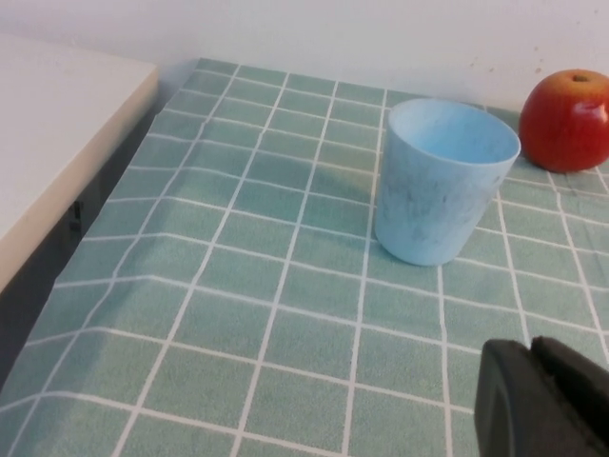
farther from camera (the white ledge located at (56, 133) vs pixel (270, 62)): pixel (270, 62)
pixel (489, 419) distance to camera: 11 centimetres
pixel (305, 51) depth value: 61 centimetres
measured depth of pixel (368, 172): 48 centimetres
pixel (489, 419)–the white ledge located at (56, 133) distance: 44 centimetres
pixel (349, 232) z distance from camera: 42 centimetres
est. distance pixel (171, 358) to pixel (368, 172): 24 centimetres
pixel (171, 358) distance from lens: 31 centimetres
